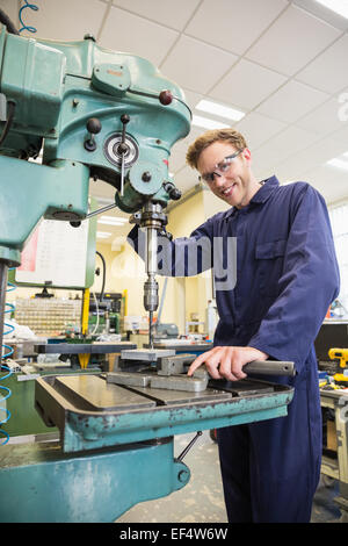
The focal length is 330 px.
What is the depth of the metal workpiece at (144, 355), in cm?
69.3
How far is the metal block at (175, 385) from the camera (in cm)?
60.1
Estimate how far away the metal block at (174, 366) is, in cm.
67.5
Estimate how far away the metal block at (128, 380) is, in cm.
66.8
